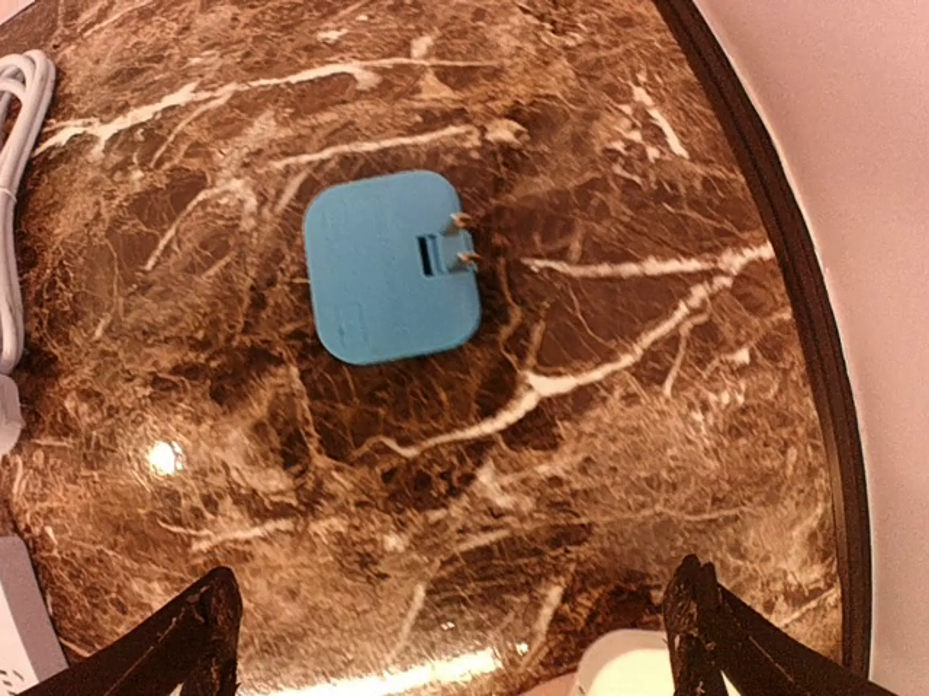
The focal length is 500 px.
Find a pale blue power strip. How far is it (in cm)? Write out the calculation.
Location: (392, 274)
Edge pixels: (311, 280), (471, 254)
Span in pixels = sqrt((471 - 311)^2 + (280 - 254)^2) = 162 px
True span: about 5.6 cm
Distance from the camera = focal length * true span / span in pixels = 500 * 5.6 / 162 = 17.3 cm
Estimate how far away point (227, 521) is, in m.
0.175
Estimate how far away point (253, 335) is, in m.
0.180
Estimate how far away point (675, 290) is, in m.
0.186
